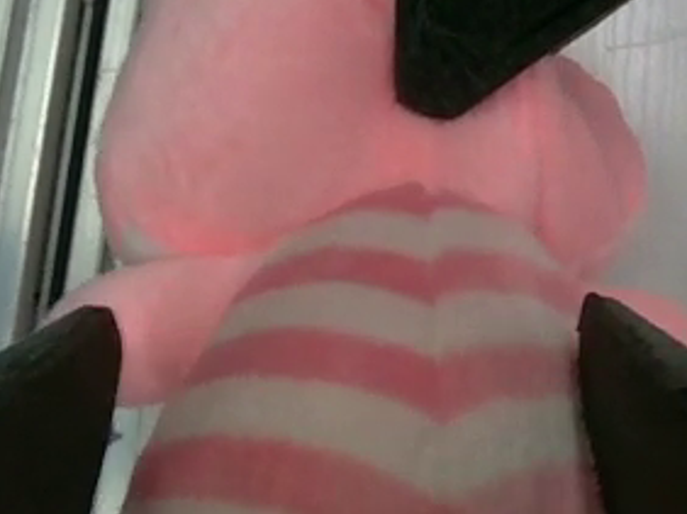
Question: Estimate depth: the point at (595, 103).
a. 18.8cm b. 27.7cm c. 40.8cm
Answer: a.

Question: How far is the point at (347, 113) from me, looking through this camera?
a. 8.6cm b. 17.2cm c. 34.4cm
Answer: b.

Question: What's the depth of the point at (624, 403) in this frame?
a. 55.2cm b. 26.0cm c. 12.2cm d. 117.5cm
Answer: c.

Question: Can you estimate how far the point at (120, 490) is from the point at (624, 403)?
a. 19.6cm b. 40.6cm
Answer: a.

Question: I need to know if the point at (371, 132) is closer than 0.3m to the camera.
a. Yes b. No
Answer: a.

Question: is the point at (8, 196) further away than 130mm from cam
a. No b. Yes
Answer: b.

